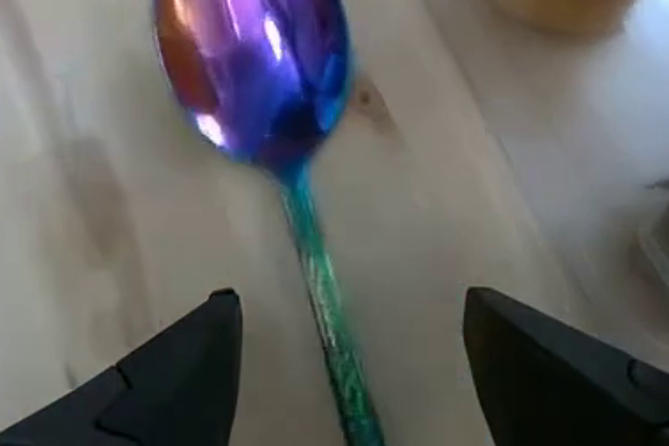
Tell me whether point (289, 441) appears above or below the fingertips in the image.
below

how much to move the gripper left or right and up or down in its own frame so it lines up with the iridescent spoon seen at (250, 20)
left: 0.023 m, up: 0.053 m

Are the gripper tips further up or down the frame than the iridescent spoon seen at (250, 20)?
down

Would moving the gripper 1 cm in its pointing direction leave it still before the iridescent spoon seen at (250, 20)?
yes

